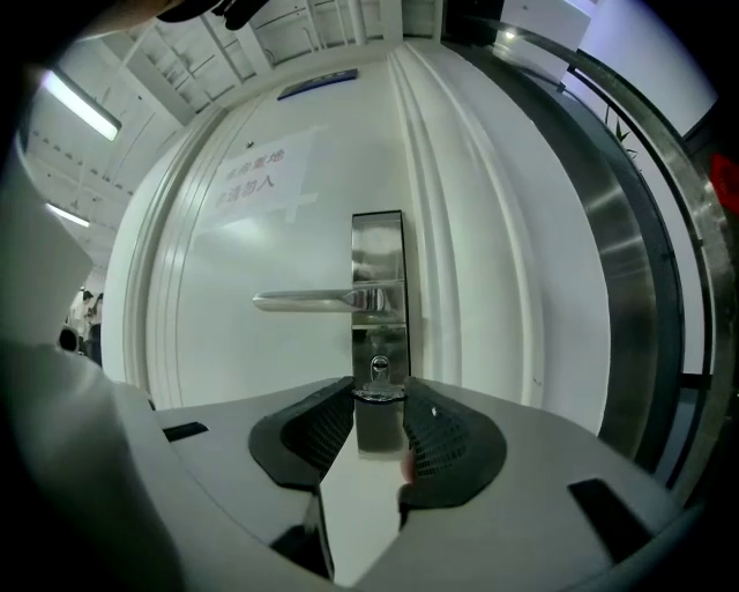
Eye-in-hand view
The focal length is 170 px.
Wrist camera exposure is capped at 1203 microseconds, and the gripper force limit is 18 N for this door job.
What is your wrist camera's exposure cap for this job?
1203 microseconds
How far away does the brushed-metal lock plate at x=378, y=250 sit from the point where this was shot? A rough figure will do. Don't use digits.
two hundred thirteen millimetres
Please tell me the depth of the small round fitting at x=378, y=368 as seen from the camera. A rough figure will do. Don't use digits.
one hundred eighty-five millimetres
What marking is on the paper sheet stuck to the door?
It has two lines of reddish Chinese characters on it.
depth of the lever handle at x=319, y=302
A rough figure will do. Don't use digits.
one hundred sixty-one millimetres
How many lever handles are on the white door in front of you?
One
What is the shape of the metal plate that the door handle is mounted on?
A tall, narrow rectangle
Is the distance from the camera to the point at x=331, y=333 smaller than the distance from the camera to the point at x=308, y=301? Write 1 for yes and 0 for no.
0
